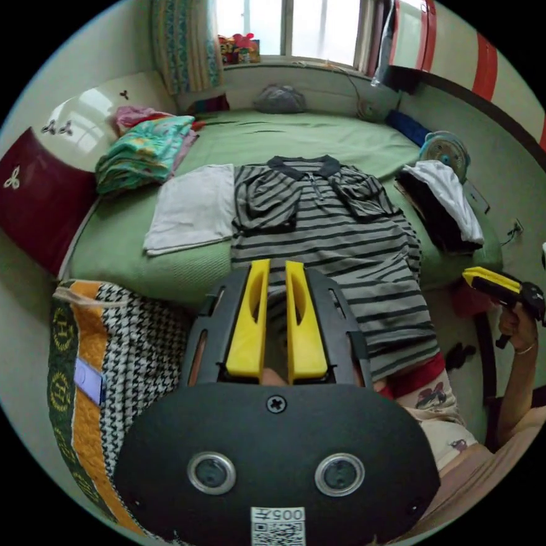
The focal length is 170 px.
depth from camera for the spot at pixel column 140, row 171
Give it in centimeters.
52 centimeters.
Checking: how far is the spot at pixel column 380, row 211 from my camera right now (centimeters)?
51 centimeters.
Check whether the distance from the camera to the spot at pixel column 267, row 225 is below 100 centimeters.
Yes.
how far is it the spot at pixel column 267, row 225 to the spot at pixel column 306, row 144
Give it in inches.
25 inches.
